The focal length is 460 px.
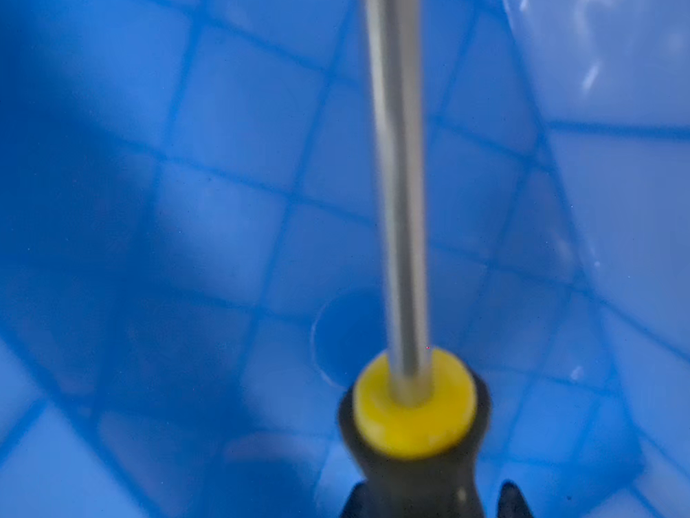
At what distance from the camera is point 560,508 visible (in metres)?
0.134

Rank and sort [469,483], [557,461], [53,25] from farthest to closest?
[557,461] → [53,25] → [469,483]

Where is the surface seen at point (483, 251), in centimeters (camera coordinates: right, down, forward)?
(3.4, -0.2, 10.9)

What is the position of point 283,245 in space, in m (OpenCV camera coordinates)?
(-0.012, -0.003, 0.103)

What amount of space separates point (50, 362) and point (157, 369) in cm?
1.8

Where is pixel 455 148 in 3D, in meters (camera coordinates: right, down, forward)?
(0.025, -0.023, 0.101)

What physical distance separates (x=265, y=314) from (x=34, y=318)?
0.041m

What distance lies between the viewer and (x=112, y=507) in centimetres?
10.7

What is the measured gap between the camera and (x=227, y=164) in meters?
0.097

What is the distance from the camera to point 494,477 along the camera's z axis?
0.420 ft

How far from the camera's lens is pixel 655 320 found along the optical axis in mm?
93

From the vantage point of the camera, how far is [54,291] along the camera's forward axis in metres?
0.100

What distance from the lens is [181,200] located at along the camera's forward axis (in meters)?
0.098

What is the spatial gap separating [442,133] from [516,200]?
2.4cm

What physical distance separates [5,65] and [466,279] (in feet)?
0.312

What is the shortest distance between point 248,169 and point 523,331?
0.252ft

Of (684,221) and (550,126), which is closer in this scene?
(684,221)

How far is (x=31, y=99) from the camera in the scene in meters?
0.090

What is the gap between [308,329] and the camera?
0.109m

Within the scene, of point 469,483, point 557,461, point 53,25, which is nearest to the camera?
point 469,483

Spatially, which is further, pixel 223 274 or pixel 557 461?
pixel 557 461

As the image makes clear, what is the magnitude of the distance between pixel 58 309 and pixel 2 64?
0.135ft
